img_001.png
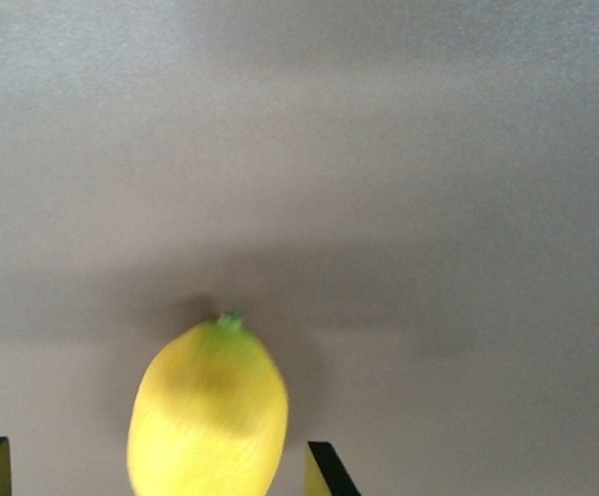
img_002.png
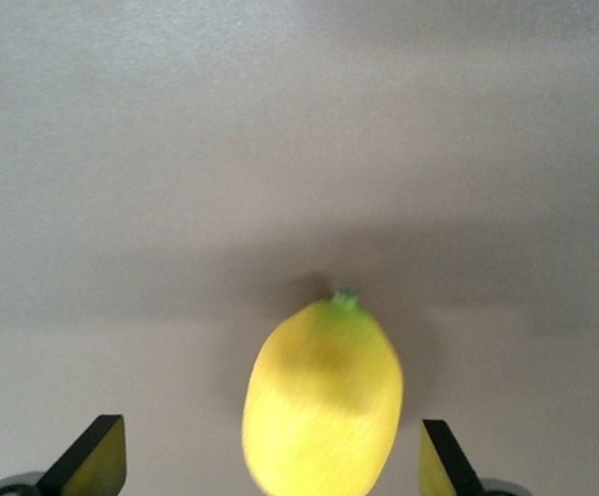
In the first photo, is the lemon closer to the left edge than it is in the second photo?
Yes

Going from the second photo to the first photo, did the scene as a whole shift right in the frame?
No

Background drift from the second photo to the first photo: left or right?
Left

